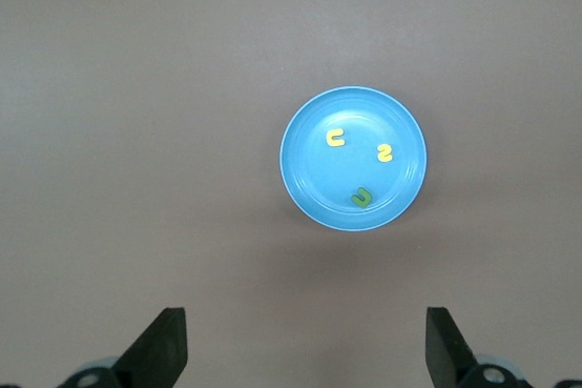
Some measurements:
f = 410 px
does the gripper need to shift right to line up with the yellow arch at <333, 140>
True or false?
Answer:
True
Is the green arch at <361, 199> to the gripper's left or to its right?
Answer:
right
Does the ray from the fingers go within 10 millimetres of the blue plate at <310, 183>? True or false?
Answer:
False
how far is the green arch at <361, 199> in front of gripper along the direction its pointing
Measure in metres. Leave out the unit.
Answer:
0.407
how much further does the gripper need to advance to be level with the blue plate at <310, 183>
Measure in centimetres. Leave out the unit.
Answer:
40.9
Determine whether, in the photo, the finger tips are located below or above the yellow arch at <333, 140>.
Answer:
Below
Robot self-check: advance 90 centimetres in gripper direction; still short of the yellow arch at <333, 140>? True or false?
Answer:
False
